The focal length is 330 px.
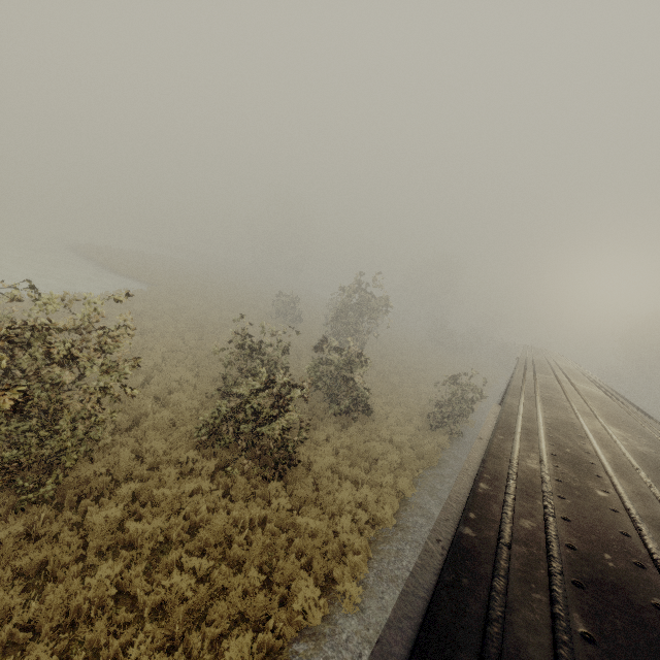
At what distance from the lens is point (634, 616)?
1508 millimetres

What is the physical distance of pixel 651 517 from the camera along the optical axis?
96.0 inches

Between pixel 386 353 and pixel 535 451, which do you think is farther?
pixel 386 353

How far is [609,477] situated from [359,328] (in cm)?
1944

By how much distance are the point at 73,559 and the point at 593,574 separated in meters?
7.98

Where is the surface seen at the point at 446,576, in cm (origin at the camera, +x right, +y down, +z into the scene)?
(55, 117, 156)

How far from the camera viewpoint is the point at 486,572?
5.38 feet

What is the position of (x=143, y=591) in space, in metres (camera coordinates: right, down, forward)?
(-3.44, 4.83, 6.10)

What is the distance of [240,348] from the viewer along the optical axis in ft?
38.1

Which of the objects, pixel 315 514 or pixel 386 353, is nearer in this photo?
pixel 315 514

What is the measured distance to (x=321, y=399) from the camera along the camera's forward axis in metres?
16.7

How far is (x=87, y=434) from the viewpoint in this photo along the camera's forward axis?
7129 millimetres

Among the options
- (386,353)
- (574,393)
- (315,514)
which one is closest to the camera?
(574,393)

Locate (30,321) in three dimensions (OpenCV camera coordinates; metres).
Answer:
(-5.65, -0.17, 6.22)

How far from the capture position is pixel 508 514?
213 cm

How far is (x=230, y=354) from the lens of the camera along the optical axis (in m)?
12.0

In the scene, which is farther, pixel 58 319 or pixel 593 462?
pixel 58 319

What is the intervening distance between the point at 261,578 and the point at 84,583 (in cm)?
318

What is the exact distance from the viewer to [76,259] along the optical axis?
31156mm

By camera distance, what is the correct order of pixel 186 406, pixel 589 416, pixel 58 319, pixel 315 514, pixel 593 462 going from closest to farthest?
pixel 593 462 < pixel 589 416 < pixel 315 514 < pixel 186 406 < pixel 58 319
